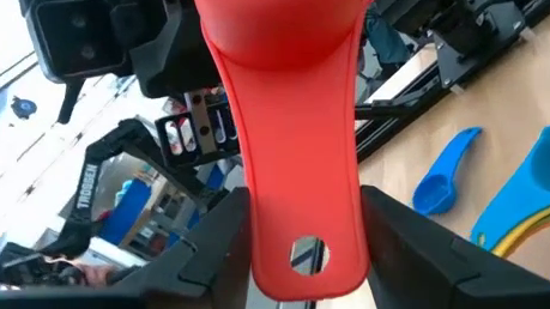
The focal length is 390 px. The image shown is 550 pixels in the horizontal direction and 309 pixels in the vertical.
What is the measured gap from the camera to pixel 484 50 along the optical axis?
1.655ft

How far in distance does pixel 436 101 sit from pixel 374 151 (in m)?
0.139

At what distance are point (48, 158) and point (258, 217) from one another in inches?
185.08

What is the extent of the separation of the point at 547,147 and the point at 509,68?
22.7 cm

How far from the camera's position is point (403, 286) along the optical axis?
0.258 feet

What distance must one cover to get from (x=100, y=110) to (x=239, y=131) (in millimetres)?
4878

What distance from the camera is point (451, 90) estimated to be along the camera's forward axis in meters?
0.561

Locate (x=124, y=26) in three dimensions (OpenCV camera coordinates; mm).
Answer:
(-87, -74, 219)

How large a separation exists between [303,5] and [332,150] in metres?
0.039

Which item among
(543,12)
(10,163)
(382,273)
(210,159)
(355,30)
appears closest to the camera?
(382,273)

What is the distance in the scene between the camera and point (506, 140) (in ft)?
1.376

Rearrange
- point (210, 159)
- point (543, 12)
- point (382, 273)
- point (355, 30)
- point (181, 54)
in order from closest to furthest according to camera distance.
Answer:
point (382, 273) → point (355, 30) → point (181, 54) → point (210, 159) → point (543, 12)

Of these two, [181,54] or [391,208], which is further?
[181,54]

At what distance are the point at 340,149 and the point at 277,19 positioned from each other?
0.038m

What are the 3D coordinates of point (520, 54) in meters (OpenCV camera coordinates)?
(0.303, -0.124, 0.470)

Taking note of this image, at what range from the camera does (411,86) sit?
24.90 inches

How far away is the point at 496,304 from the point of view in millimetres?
52

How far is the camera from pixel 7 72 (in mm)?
3404

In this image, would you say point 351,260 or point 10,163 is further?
point 10,163

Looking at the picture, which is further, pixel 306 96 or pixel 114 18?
pixel 114 18

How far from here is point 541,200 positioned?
27.0cm

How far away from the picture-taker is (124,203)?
3250 millimetres

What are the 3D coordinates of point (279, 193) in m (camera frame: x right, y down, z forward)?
(0.001, 0.010, 0.102)
